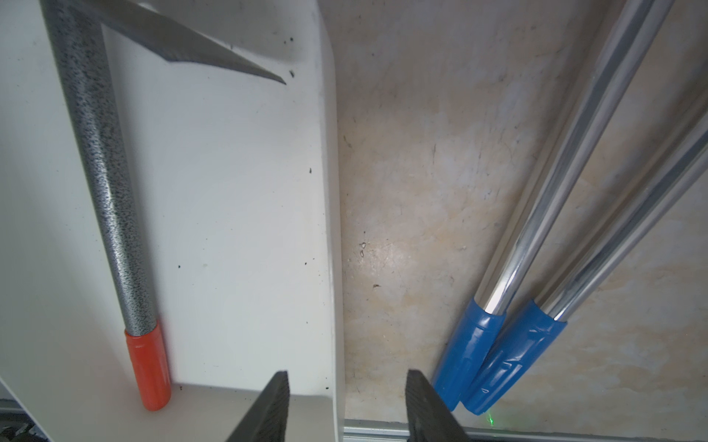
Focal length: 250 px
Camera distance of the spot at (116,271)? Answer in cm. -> 18.1 cm or so.
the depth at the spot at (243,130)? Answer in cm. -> Roughly 16.3 cm from the viewpoint.
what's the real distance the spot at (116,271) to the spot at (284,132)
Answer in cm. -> Approximately 15.6 cm.
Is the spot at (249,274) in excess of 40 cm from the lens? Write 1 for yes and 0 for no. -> 0
